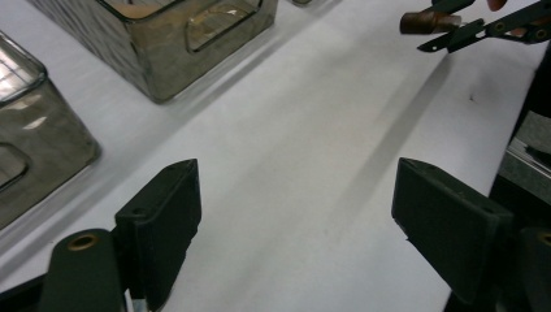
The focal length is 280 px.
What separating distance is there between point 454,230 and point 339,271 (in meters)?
0.12

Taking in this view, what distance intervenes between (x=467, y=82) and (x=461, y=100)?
30mm

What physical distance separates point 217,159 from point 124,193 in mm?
65

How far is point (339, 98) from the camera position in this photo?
25.1cm

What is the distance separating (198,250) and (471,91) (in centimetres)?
29.5

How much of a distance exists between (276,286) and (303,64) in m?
0.19

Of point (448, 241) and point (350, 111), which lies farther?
point (350, 111)

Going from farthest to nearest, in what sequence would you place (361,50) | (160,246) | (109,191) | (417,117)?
1. (361,50)
2. (417,117)
3. (109,191)
4. (160,246)

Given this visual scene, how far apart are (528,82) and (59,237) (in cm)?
44.3

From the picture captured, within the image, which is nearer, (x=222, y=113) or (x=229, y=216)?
(x=229, y=216)

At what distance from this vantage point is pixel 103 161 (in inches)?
7.58

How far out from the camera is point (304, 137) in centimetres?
22.6

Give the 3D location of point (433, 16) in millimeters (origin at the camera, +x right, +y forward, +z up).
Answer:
(112, 196, 98)

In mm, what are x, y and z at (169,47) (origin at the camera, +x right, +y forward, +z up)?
(-69, 184, 71)

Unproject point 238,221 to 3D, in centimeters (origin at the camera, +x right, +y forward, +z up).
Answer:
(-2.4, 18.7, -4.4)

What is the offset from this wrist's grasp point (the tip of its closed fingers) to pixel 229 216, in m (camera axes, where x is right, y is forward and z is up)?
(-0.041, 0.076, -0.034)

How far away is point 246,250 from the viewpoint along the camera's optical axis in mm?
180

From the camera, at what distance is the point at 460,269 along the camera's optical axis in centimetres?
7.3

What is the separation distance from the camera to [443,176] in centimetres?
8.4

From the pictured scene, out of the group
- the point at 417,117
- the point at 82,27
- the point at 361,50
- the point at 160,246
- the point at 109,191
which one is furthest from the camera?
the point at 361,50

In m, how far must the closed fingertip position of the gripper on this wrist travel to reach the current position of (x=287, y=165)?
0.10

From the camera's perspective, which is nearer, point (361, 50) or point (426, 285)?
point (426, 285)

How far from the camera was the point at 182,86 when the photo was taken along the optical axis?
0.733 ft

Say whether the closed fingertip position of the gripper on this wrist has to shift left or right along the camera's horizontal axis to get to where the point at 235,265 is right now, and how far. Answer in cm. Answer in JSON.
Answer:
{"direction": "left", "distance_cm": 3.4}

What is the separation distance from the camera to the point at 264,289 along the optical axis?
17.1cm

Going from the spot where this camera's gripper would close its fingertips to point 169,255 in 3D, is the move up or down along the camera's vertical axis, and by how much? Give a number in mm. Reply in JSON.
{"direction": "down", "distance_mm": 20}

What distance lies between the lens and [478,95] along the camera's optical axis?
0.28 m
